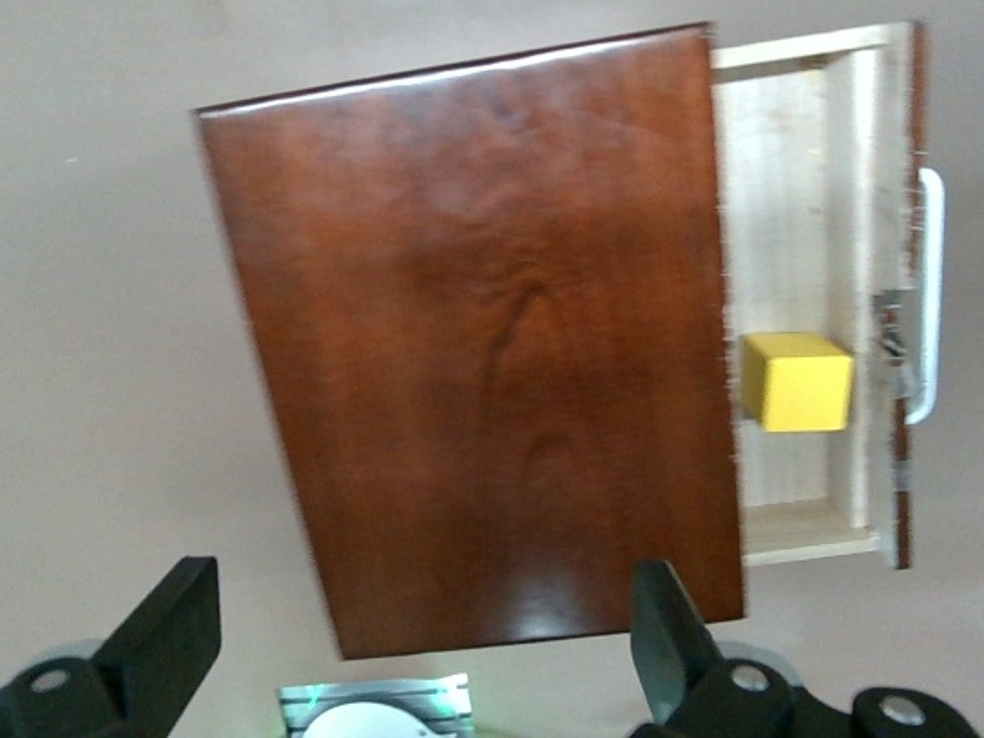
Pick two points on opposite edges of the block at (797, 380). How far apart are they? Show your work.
Physical size ≈ 6.4 cm
Endpoints: (797, 332), (797, 432)
Size in the image = 432 - 332 = 100 px
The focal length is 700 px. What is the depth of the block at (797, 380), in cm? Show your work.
Depth = focal length · physical size / size in the image = 700 · 6.4 / 100 = 44.8 cm
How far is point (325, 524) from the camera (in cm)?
41.7
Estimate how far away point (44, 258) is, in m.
0.596
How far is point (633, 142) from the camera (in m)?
0.344
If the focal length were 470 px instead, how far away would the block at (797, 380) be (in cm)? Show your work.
Depth = focal length · physical size / size in the image = 470 · 6.4 / 100 = 30.1 cm
